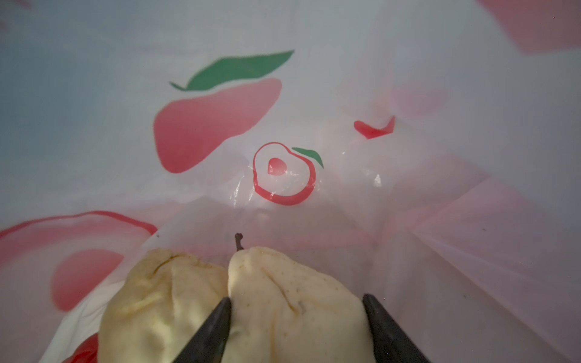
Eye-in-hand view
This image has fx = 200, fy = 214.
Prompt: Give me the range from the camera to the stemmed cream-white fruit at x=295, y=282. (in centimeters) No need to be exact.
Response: 9 centimetres.

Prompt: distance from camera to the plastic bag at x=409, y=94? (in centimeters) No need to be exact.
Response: 14 centimetres.

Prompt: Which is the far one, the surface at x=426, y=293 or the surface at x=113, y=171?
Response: The surface at x=113, y=171.

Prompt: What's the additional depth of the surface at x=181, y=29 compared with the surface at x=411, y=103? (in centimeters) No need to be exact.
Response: 13 centimetres.

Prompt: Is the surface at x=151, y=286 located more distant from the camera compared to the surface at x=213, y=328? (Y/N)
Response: Y.

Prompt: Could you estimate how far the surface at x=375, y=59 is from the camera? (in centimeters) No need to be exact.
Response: 16 centimetres.

